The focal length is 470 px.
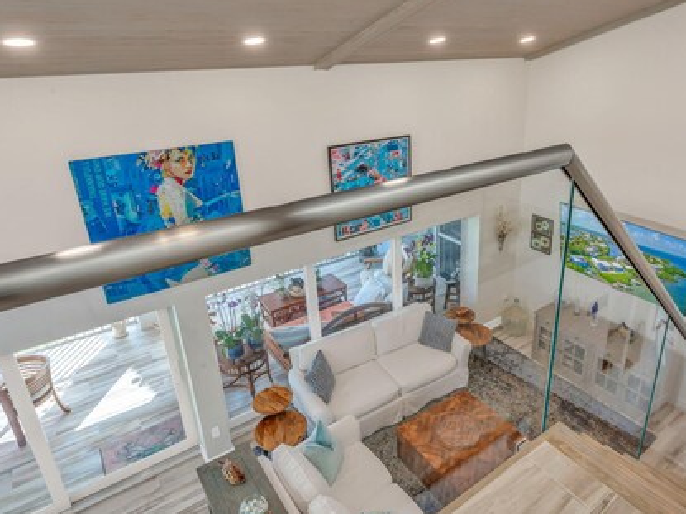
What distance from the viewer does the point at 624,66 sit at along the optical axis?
4.54 m

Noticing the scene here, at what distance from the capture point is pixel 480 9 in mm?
3226

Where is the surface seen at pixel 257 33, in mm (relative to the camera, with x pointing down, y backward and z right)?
(-1503, -3223, -559)

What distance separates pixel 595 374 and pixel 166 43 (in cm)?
335

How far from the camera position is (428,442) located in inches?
173

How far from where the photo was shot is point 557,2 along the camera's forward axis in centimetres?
345

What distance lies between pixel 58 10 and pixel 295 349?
144 inches

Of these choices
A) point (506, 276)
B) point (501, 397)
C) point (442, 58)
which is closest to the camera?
point (506, 276)

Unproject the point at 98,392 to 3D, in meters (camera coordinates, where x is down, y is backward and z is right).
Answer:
(1.41, -5.60, -2.52)

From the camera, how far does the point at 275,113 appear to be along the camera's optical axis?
4.41 m

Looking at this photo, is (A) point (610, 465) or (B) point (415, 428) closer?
(A) point (610, 465)

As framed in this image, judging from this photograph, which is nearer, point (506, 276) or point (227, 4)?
point (227, 4)

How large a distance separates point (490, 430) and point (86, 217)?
376 cm

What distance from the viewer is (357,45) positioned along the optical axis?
3.62m

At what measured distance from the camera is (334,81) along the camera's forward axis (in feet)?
15.0

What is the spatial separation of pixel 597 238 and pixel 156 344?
566cm

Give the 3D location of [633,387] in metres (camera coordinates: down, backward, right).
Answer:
(0.82, -2.79, 1.83)

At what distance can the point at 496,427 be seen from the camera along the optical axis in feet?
13.6

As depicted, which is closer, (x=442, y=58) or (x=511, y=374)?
(x=511, y=374)

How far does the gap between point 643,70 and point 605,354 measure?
3.36 metres

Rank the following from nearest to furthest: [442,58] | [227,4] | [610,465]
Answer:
[610,465] → [227,4] → [442,58]

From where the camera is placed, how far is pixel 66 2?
2314 millimetres

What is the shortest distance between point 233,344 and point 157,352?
1.31m
